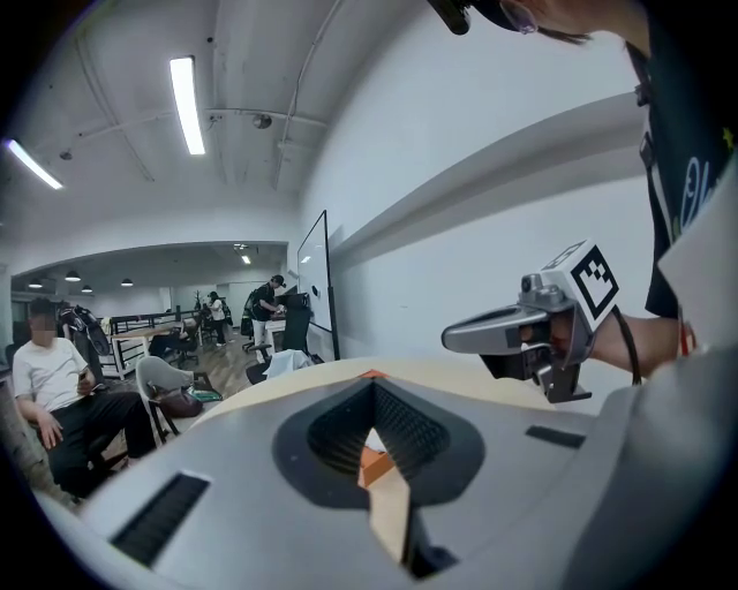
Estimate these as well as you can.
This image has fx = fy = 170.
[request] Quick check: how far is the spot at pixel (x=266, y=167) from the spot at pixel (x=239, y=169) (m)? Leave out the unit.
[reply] 0.47
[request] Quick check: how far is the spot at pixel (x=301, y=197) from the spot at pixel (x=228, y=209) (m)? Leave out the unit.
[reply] 1.27
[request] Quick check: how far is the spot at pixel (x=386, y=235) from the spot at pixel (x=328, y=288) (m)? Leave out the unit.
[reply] 0.53
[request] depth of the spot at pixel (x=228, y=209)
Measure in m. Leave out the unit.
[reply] 2.26
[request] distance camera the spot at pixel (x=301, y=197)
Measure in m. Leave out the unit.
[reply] 2.63
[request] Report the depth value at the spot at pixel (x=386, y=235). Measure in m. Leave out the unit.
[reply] 1.09
